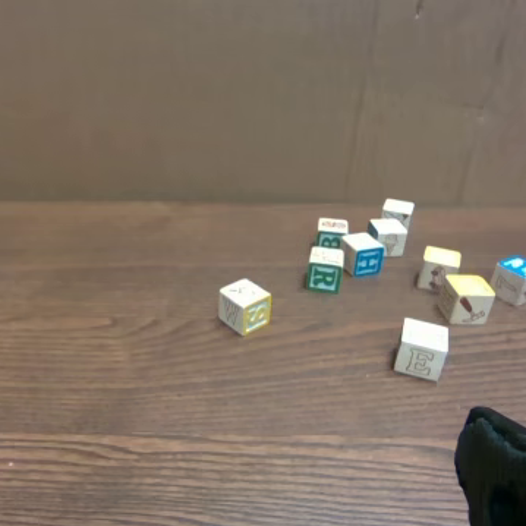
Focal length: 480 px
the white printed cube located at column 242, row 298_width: 4.8 centimeters
